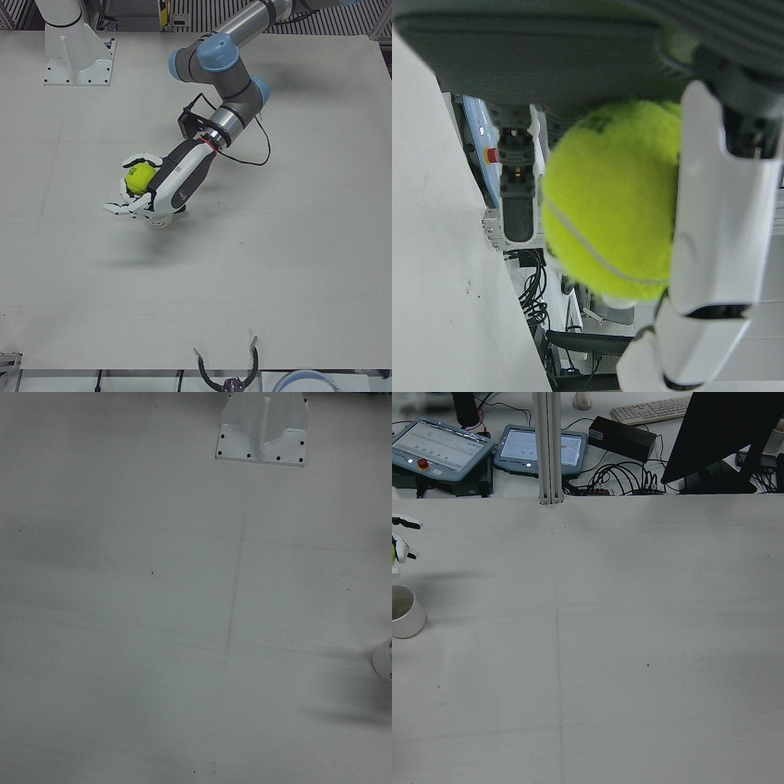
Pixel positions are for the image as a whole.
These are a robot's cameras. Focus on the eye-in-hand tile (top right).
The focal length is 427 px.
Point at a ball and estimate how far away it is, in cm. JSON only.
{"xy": [615, 198], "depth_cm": 10.1}
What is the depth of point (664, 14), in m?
0.061
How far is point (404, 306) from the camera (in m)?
0.451
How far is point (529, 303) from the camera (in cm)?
103.8
